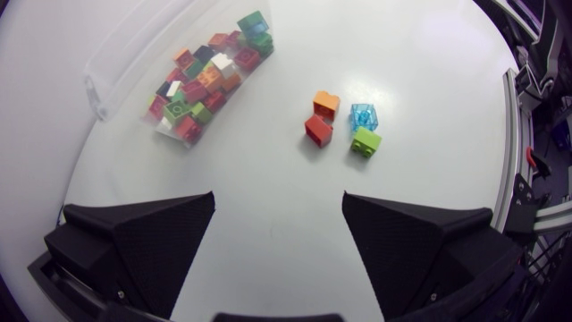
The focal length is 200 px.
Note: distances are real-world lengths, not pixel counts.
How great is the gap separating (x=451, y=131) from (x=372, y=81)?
15.5 cm

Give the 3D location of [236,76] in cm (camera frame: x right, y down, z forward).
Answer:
(-6.4, -10.7, 29.7)

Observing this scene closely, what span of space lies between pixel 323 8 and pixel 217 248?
486 mm

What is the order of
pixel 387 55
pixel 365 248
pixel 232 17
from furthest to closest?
1. pixel 387 55
2. pixel 232 17
3. pixel 365 248

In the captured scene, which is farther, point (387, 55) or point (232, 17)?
point (387, 55)

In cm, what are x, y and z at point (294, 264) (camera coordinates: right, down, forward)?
(2.1, 14.8, 22.3)

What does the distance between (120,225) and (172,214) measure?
0.087ft

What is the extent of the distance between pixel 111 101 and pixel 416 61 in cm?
43.9

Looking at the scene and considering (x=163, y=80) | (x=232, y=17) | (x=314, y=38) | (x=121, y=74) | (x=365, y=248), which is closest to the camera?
(x=365, y=248)

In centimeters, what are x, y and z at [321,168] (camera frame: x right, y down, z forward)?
(5.6, 2.9, 25.6)

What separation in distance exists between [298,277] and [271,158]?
0.163 m

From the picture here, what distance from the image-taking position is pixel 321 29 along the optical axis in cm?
33.6

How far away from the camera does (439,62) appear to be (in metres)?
0.268

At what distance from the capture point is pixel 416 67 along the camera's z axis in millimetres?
274

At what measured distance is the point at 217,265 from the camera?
238 mm

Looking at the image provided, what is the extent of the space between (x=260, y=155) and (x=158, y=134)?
0.205 meters

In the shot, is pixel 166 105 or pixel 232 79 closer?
pixel 166 105

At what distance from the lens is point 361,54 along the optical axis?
0.301 m

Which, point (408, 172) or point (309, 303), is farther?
point (408, 172)

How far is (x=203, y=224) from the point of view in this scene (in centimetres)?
9.1

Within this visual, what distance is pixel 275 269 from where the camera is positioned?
0.736 feet

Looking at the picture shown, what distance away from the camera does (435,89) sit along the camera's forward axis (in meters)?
0.255

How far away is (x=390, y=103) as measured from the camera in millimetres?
265
